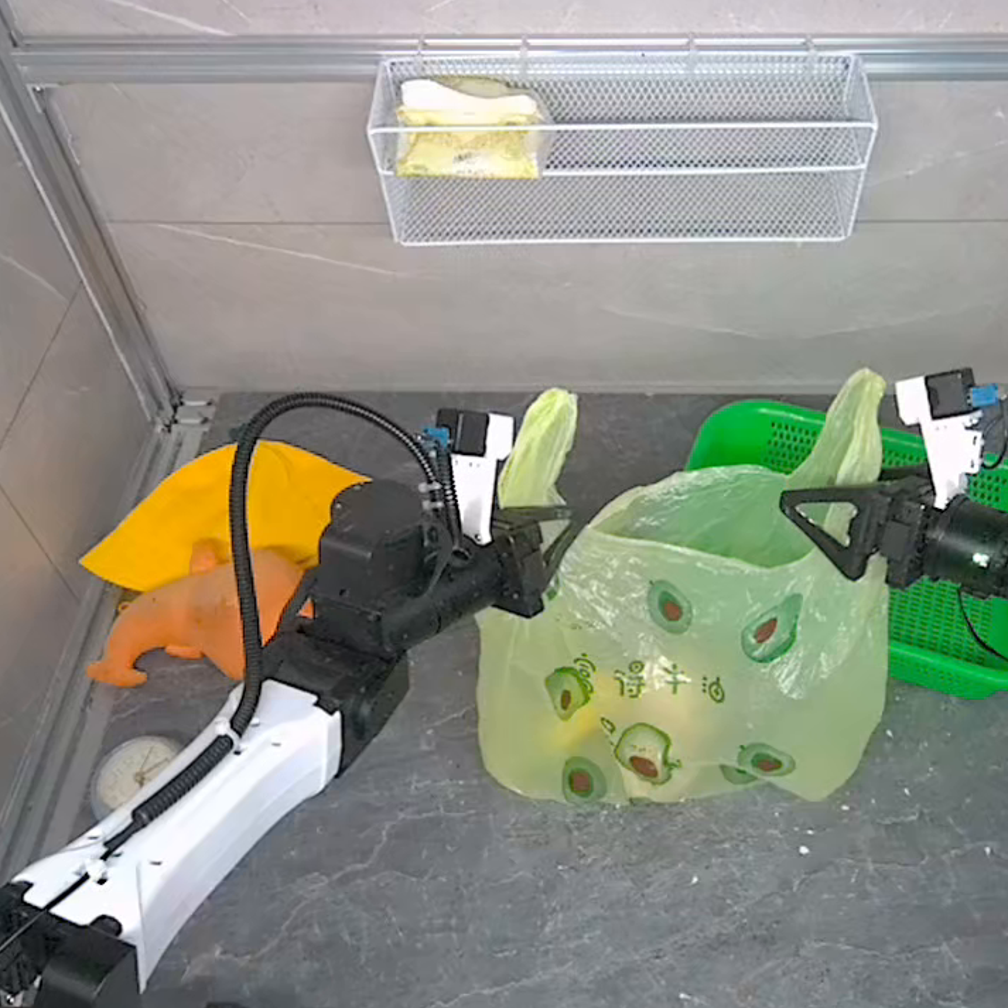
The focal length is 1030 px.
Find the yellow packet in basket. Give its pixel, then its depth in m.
(475, 139), 0.884 m
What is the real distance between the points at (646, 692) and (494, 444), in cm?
23.3
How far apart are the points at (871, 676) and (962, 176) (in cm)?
54.7
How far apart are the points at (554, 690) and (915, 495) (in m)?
0.328
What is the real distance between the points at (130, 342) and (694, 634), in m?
0.768
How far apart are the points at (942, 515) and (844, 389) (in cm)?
13.0
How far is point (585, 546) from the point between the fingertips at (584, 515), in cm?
2.5
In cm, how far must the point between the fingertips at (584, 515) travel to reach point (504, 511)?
7.9
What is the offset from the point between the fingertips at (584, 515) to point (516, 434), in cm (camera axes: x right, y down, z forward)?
-4.6, -5.9, -7.2
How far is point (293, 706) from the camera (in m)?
0.581
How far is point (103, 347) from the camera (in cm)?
115.1
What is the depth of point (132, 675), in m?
0.987
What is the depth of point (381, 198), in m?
0.921
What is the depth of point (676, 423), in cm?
120.3
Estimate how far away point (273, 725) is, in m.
0.563
